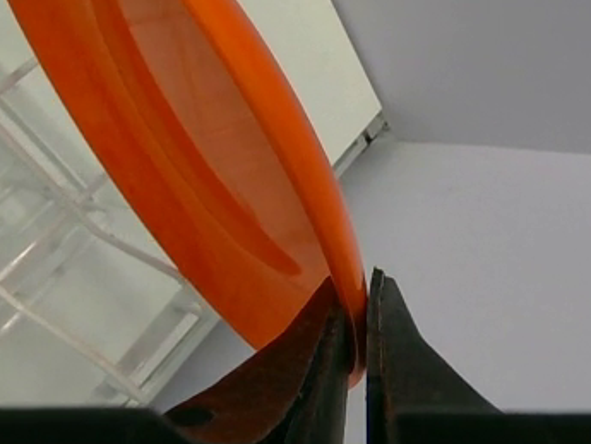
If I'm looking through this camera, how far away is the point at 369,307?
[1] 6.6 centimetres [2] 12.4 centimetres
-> 2
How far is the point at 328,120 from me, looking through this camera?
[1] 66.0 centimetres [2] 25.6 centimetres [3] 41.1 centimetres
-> 1
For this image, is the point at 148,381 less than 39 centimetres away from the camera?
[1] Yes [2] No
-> 2
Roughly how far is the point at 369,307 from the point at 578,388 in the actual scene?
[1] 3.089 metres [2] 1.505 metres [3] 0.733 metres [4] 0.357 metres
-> 4
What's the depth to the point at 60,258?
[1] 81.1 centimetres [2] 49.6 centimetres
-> 2
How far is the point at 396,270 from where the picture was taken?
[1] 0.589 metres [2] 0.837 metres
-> 1
